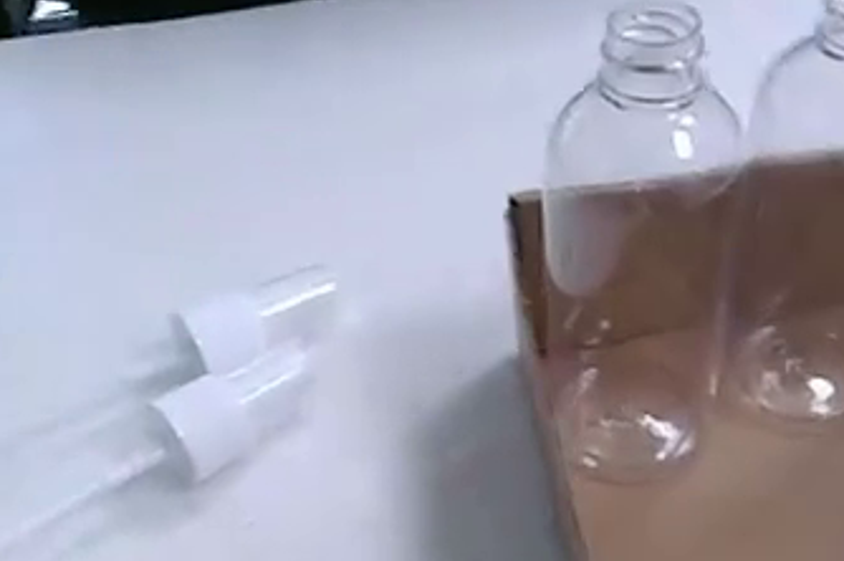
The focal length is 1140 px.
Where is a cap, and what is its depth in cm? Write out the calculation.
Location: (216, 420)
Opposite edges: (166, 444), (310, 380)
Apparent span = √((310 − 166)² + (444 − 380)²) = 158 px
Actual span ≈ 4.7 cm
Distance = focal length × actual span / apparent span = 1140 × 4.7 / 158 = 33.9 cm
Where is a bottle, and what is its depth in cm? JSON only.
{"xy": [638, 147], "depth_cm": 27.5}
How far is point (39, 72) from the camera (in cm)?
50.0
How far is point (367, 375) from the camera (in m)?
0.372
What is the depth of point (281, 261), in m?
0.413
